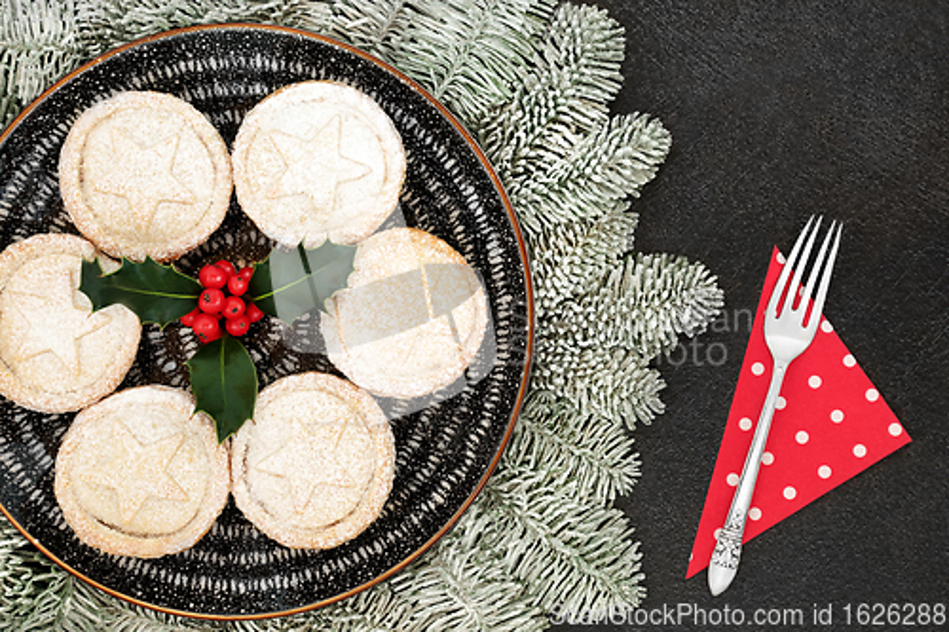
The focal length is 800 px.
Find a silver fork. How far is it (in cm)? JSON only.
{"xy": [784, 352], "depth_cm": 33.5}
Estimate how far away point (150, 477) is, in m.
0.317
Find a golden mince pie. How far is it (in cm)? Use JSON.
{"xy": [314, 462], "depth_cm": 32.3}
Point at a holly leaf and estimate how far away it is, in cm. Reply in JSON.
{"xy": [141, 289], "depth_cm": 29.5}
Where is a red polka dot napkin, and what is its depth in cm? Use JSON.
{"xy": [800, 431], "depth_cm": 34.4}
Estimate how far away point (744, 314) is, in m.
0.344
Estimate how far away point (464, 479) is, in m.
0.328
